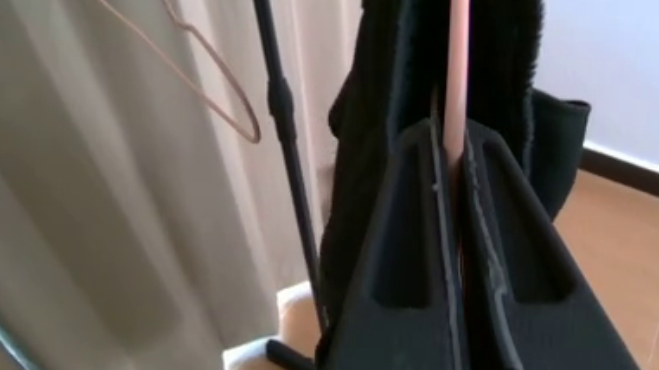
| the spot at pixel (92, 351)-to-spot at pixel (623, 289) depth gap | 383 millimetres |
